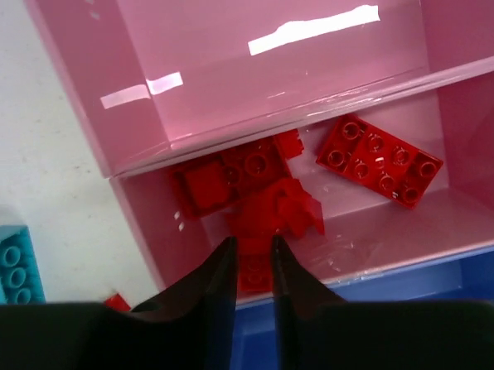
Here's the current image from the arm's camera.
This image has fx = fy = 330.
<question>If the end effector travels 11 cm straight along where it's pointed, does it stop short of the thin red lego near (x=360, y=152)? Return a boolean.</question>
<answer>False</answer>
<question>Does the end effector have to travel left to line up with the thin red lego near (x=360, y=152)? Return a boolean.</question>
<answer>False</answer>
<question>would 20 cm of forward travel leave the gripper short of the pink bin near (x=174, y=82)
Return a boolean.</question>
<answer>False</answer>
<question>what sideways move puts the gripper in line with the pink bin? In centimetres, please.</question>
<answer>4.8 cm left.</answer>
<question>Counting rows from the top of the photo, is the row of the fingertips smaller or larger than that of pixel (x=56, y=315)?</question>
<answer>Smaller.</answer>
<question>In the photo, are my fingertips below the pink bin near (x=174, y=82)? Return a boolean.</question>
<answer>True.</answer>
